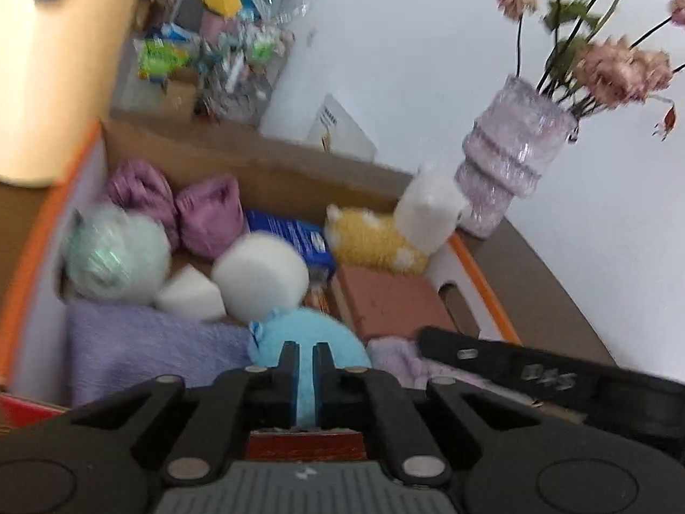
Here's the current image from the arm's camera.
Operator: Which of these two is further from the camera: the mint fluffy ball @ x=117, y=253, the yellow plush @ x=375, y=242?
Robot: yellow plush
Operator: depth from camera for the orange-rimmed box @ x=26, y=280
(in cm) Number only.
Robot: 15.1
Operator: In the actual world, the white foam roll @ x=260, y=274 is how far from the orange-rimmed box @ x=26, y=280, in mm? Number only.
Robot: 143
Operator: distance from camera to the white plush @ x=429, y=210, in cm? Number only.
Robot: 32.4
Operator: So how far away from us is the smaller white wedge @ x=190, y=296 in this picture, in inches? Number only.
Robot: 9.6
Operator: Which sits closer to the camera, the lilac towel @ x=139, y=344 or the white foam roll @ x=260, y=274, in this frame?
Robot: lilac towel
